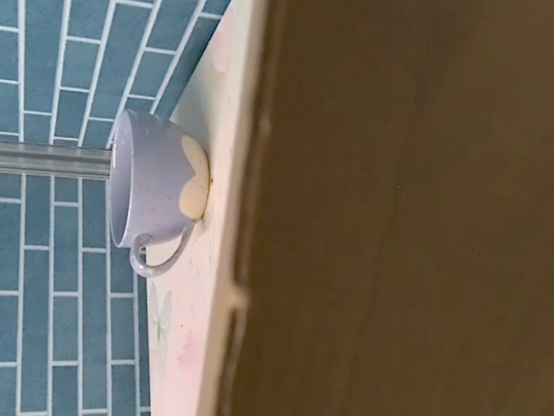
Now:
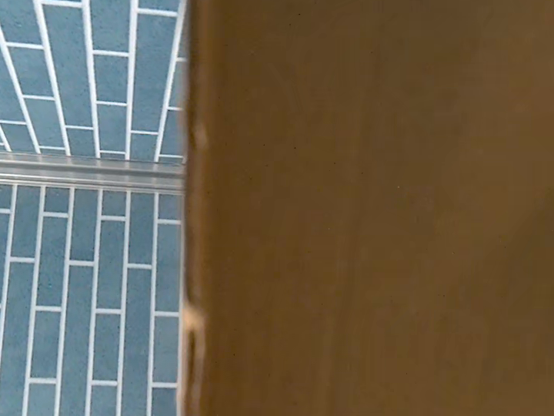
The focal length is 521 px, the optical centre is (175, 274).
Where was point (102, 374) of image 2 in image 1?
[0, 356]
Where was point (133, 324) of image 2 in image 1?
[31, 305]
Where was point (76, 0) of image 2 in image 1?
out of view
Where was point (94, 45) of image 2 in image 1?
out of view
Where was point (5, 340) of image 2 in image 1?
out of view
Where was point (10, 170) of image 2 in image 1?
out of view
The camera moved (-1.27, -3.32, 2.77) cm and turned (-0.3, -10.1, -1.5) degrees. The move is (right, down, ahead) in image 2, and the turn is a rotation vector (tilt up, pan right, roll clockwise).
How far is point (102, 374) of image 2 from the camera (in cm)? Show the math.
In image 1: (0, 356)
Lens distortion: small, but non-square pixels can throw off triangulation
Depth ≈ 71.7 cm
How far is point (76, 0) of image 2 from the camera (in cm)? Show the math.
In image 1: out of view, so can't triangulate
Depth ≈ 44.1 cm
